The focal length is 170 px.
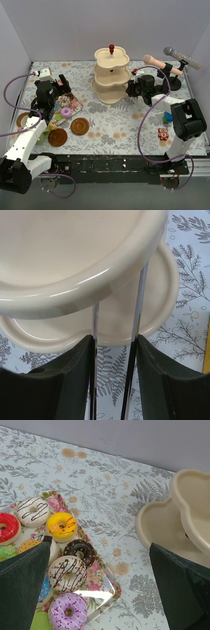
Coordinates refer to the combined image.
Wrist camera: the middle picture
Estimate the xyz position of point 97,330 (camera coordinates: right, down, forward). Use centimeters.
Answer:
(-0.9, 1.9, 21.9)

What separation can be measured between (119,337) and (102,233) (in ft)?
0.454

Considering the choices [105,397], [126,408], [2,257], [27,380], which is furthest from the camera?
[105,397]

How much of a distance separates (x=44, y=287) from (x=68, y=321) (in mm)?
154

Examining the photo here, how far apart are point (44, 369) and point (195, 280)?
0.210 m

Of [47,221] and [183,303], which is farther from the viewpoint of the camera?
[183,303]

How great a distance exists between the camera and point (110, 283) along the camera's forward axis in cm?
7.8

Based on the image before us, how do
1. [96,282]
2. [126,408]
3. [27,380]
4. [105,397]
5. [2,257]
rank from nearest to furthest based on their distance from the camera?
[27,380]
[96,282]
[2,257]
[126,408]
[105,397]

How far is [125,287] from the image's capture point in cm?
22.4

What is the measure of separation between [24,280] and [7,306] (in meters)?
0.016

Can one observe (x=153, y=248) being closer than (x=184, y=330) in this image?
Yes

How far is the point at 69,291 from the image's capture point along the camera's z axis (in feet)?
0.250

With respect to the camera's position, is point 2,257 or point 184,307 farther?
point 184,307

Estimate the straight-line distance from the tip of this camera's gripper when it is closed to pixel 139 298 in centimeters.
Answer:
8.1

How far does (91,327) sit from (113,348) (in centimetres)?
3.9

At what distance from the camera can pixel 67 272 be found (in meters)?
0.085

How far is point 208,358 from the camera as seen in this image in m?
0.181

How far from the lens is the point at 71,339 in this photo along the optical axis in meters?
0.217

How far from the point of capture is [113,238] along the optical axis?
0.286 feet

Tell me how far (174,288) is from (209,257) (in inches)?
2.76

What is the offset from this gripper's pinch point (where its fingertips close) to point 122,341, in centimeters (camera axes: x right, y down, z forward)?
(1.3, 1.1, 5.7)

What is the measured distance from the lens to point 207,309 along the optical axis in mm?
204

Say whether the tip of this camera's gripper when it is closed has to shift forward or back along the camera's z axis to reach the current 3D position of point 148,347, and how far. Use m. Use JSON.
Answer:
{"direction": "back", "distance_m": 0.041}

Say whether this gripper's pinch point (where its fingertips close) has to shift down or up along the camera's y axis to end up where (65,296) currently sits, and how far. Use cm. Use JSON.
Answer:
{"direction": "up", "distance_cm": 2.9}

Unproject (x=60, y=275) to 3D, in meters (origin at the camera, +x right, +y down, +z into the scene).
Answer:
(-0.022, -0.019, 0.086)

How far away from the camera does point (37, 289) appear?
0.080 meters

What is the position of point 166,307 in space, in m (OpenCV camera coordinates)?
(0.074, -0.009, 0.202)
